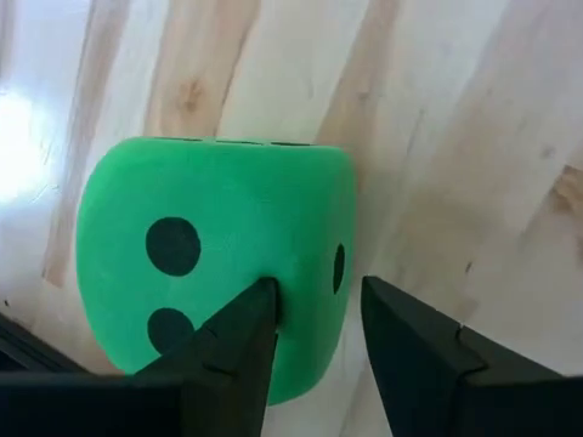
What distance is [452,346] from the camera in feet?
0.220

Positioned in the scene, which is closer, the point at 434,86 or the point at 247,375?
the point at 247,375

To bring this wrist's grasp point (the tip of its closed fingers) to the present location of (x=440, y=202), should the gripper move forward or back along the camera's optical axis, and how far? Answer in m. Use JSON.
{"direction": "forward", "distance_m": 0.049}

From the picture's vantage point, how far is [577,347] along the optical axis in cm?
15.3

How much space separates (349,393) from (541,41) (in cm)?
16.7

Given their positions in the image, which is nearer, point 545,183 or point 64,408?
point 64,408

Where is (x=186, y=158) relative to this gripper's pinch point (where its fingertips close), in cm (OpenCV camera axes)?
(-3.8, -3.7, 0.3)

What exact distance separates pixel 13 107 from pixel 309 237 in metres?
0.215

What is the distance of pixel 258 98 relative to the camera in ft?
0.574

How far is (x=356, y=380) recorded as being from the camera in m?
0.189

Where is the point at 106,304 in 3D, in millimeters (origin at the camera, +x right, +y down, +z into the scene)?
(-60, 28, 126)

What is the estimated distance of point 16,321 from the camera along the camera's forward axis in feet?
0.874

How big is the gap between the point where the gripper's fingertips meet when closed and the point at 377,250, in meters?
0.069

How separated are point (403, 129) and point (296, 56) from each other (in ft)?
0.177

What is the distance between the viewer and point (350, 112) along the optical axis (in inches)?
6.41

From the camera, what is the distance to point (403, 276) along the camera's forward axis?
170 millimetres

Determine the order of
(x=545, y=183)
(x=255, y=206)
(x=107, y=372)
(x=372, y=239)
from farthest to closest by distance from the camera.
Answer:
(x=107, y=372) > (x=372, y=239) > (x=545, y=183) > (x=255, y=206)

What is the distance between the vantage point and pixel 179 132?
0.192 metres

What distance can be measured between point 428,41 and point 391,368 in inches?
4.76

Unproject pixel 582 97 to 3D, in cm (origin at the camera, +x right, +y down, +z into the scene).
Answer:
(10.0, -4.1, 13.6)

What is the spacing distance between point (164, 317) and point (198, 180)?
45mm

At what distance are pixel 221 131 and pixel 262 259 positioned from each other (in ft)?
0.316

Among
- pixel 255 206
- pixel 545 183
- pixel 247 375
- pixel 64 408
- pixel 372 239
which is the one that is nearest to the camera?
pixel 64 408

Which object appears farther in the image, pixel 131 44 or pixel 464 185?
pixel 131 44

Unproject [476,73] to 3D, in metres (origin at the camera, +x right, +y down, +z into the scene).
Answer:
(0.068, -0.053, 0.145)

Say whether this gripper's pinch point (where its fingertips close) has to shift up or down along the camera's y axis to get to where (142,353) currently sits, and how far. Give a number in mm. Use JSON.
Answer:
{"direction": "down", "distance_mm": 24}

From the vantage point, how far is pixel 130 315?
0.124m
